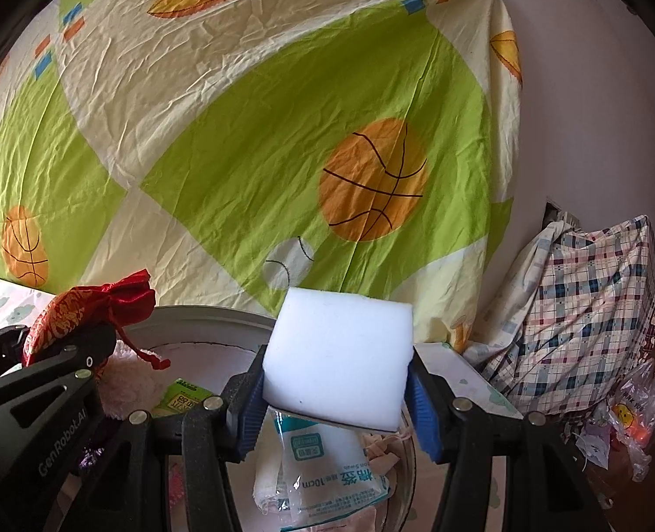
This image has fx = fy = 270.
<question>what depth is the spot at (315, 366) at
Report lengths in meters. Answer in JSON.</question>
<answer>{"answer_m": 0.095}</answer>
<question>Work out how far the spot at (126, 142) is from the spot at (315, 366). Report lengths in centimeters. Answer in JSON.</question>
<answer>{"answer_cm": 32.1}</answer>
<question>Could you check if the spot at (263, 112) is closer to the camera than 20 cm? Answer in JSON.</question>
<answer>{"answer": false}</answer>
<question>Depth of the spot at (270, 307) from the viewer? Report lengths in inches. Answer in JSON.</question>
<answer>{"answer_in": 13.4}</answer>
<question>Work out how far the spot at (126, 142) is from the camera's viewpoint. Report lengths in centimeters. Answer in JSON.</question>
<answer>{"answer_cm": 22.3}</answer>
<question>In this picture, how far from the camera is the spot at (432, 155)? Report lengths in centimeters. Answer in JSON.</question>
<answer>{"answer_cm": 31.2}</answer>
